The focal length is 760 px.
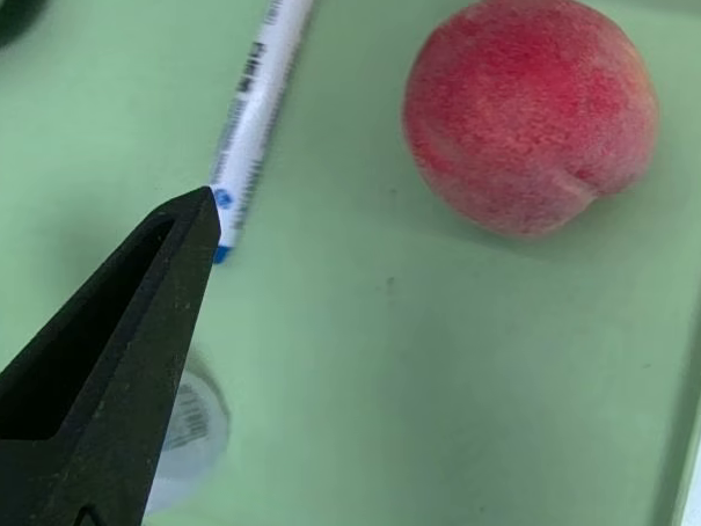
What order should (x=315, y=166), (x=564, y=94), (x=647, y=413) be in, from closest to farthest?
(x=564, y=94)
(x=647, y=413)
(x=315, y=166)

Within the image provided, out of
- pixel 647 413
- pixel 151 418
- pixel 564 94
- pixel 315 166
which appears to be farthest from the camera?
pixel 315 166

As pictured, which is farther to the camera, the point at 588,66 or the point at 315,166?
the point at 315,166

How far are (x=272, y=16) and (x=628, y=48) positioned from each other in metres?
0.129

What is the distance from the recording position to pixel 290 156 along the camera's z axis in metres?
0.283

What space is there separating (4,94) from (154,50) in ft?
0.216

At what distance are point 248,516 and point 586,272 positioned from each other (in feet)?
0.479

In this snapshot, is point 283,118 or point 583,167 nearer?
point 583,167

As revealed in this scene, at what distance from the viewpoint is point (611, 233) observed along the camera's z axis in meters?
0.247

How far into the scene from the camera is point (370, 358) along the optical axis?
0.267 metres

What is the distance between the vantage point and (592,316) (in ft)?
0.806

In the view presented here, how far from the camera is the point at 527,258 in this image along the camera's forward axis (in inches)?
10.00

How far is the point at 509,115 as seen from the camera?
0.595ft

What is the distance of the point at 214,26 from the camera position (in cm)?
29.7

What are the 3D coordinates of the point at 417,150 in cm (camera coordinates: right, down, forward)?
(1.9, -3.0, 20.2)

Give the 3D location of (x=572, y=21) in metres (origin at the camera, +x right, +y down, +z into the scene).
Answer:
(0.057, -0.062, 0.186)

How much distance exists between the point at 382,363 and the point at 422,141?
9.5 centimetres

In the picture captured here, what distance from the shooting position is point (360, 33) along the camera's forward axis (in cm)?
27.9

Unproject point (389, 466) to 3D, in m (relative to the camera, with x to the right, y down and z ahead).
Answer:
(0.014, 0.070, 0.261)

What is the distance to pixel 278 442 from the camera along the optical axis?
273 mm

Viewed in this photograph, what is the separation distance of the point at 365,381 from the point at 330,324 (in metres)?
0.024

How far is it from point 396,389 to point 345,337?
2.6 cm

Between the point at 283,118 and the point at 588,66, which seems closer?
the point at 588,66
